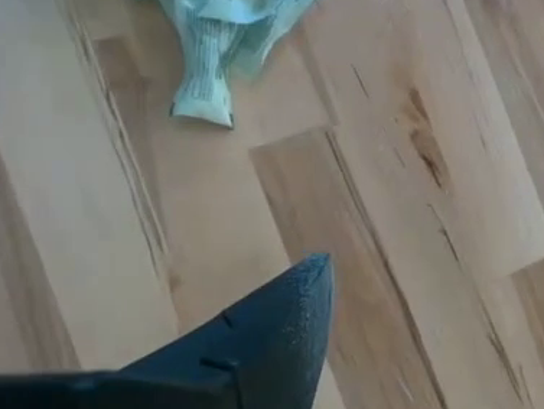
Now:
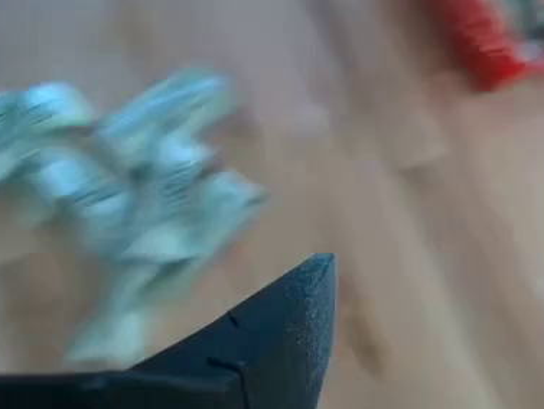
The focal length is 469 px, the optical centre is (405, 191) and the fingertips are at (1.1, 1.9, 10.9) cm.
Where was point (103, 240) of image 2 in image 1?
[185, 7]
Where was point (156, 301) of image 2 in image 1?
[236, 77]
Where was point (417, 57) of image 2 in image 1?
out of view
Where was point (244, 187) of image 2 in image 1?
out of view
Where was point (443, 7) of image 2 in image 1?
out of view
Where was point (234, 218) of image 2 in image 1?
out of view
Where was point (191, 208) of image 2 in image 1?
out of view
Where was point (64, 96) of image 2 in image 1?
out of view
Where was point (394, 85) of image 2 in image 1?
out of view
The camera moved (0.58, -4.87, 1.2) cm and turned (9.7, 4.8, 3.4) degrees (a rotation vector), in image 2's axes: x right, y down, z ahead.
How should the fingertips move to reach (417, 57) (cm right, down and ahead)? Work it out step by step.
Match in image 1: out of view, so can't triangulate
Estimated depth ≈ 28.7 cm
Right of the camera = (x - centre x) · depth / focal length = (417 - 405) · 28.7 / 469 = 0.7 cm
Down from the camera = (y - centre y) · depth / focal length = (57 - 191) · 28.7 / 469 = -8.2 cm
Offset = (right, down, depth) - fingertips = (0.7, -8.2, 28.7) - (1.1, 1.9, 10.9) = (-0.4, -10.1, 17.8) cm
Between the fingers? no
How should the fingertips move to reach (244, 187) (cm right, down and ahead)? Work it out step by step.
Match in image 1: out of view, so can't triangulate
Estimated depth ≈ 21.4 cm
Right of the camera = (x - centre x) · depth / focal length = (244 - 405) · 21.4 / 469 = -7.3 cm
Down from the camera = (y - centre y) · depth / focal length = (187 - 191) · 21.4 / 469 = -0.2 cm
Offset = (right, down, depth) - fingertips = (-7.3, -0.2, 21.4) - (1.1, 1.9, 10.9) = (-8.4, -2.1, 10.5) cm
Between the fingers? no
